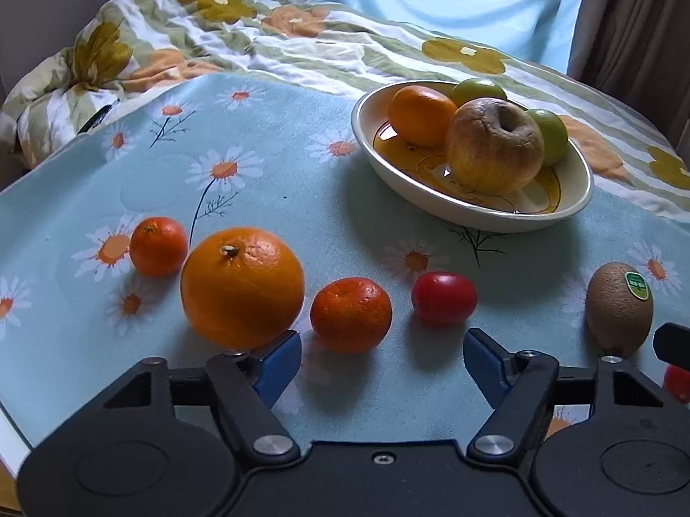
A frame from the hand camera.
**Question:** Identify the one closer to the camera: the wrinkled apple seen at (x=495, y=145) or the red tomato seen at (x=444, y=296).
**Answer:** The red tomato, I think.

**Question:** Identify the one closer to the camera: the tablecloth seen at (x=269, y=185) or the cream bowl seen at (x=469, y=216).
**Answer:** The cream bowl, I think.

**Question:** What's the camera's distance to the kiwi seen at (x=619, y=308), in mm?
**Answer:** About 185 mm.

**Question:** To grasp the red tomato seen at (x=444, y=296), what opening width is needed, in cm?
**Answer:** Approximately 3 cm.

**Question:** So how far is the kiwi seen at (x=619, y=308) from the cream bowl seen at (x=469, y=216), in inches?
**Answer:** 4 in or so.

